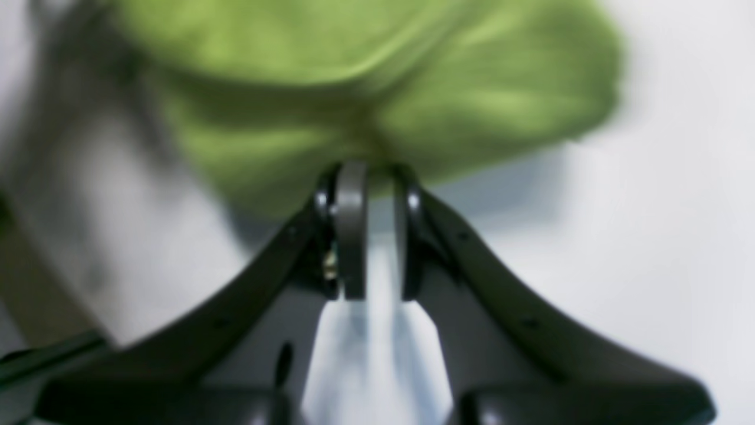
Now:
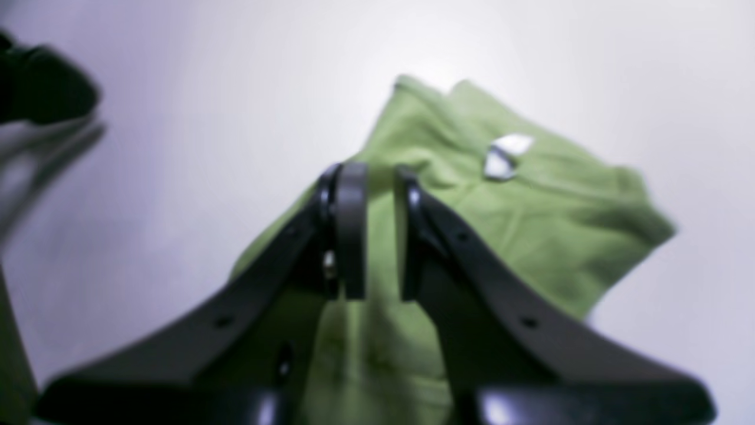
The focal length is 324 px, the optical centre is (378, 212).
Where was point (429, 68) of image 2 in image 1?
out of view
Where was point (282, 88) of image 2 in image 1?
out of view
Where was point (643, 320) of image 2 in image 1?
[711, 58]
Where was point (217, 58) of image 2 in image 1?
out of view
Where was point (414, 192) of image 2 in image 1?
on the gripper
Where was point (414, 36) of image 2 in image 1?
out of view
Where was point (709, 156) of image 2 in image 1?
out of view
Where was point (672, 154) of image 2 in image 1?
out of view
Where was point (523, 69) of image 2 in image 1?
out of view
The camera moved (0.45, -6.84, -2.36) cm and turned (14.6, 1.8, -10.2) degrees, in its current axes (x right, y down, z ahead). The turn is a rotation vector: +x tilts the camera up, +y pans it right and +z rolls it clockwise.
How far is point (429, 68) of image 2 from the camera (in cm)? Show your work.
Match in image 1: out of view, so can't triangulate
Depth by eye ≈ 23.4 cm
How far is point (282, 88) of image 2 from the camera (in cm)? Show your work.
Match in image 1: out of view, so can't triangulate
Depth by eye ≈ 23.4 cm
